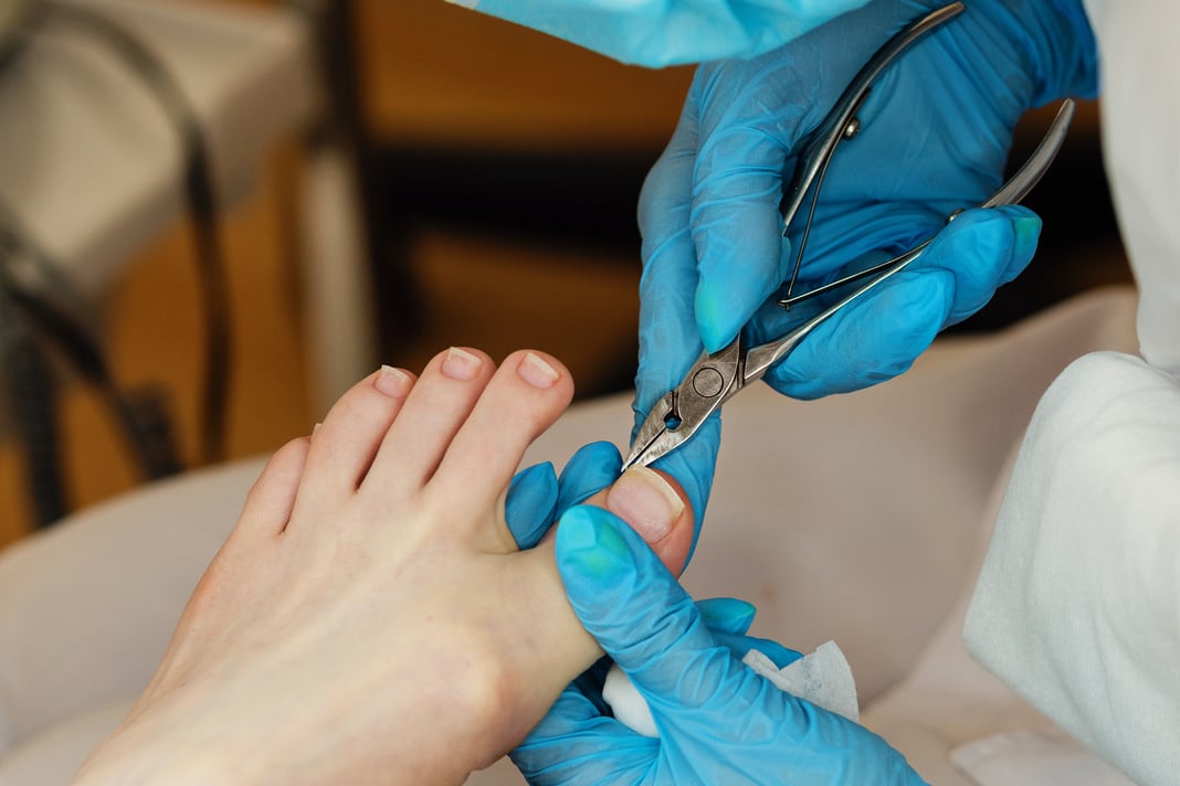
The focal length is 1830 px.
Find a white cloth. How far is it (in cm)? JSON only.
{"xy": [791, 679], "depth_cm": 38.1}
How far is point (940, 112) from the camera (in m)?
0.44
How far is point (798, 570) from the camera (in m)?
0.46
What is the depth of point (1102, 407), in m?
0.36
